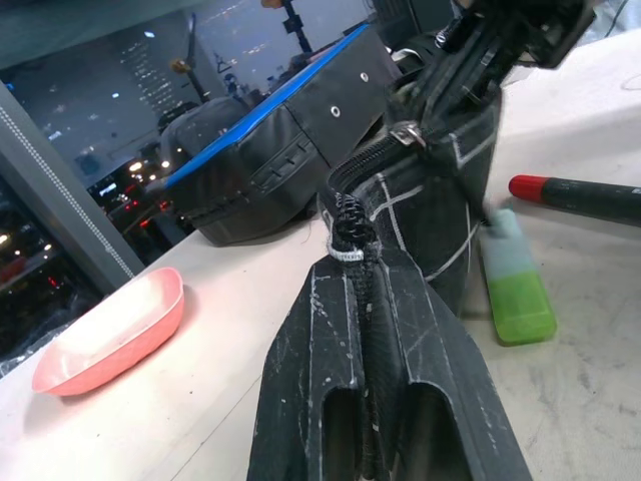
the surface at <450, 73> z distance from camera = 0.143 m
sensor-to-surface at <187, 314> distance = 0.403 m
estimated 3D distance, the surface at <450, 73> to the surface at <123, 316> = 0.400 m
